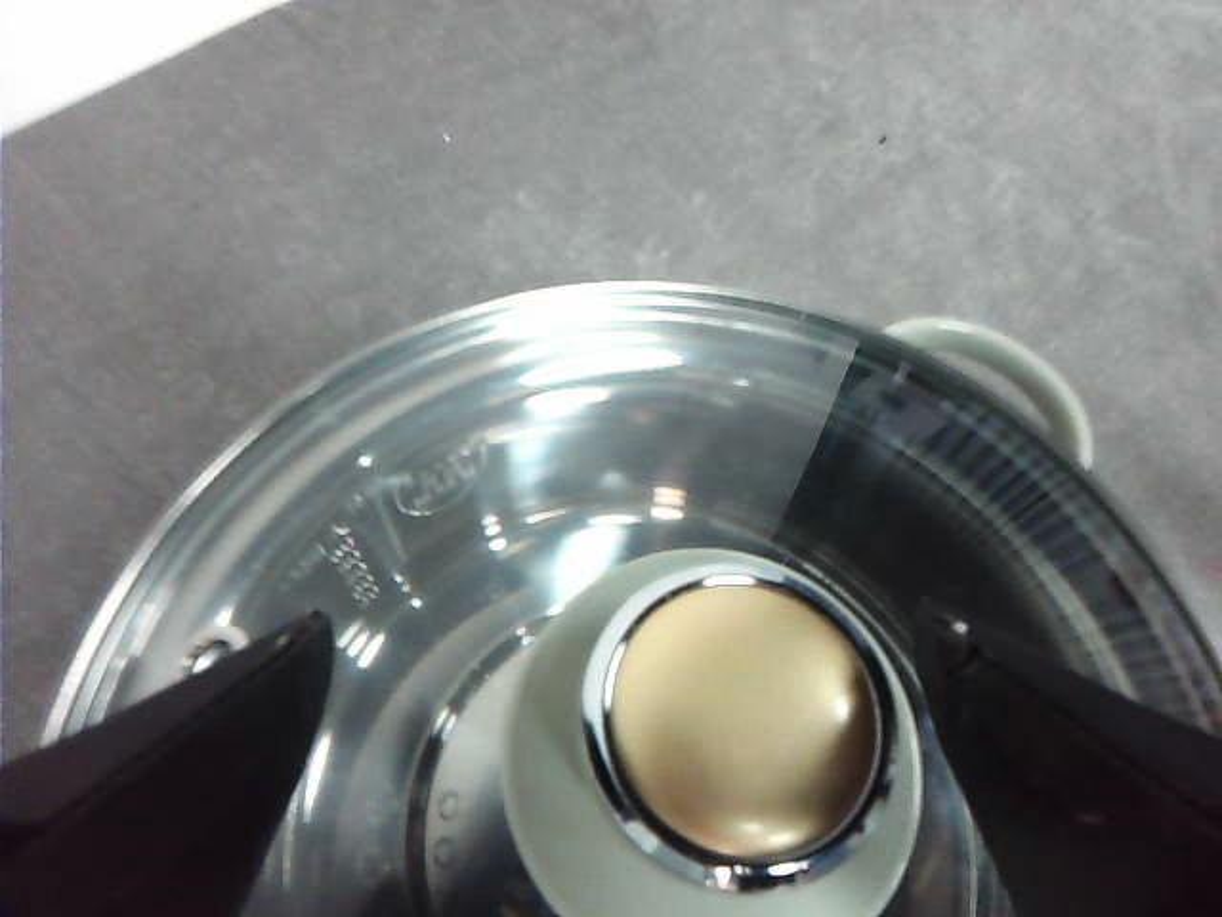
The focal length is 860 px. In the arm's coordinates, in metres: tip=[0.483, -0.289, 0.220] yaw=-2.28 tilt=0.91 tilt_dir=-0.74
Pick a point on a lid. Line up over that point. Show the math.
Lid: pixel (537, 440)
Spot straight below the gripper: (624, 635)
Offset right in the picture ~ -0.021 m
Offset up in the picture ~ 0.080 m
Picture right, in the arm's axes = (cos(yaw), sin(yaw)) = (cos(-2.28), sin(-2.28)) = (-0.651, -0.759)
Picture up, in the arm's axes = (-sin(yaw), cos(yaw)) = (0.759, -0.651)
Move = offset right * picture right + offset up * picture up = -0.021 * (-0.651, -0.759) + 0.080 * (0.759, -0.651) = (0.074, -0.036) m
Target = tip + move = (0.483, -0.289) + (0.074, -0.036) = (0.557, -0.325) m
Distance to move = sqrt(0.074**2 + (-0.036)**2) = 0.082 m
Lined up to begin with (within 0.02 m)? 0.082 >= 0.02, so no
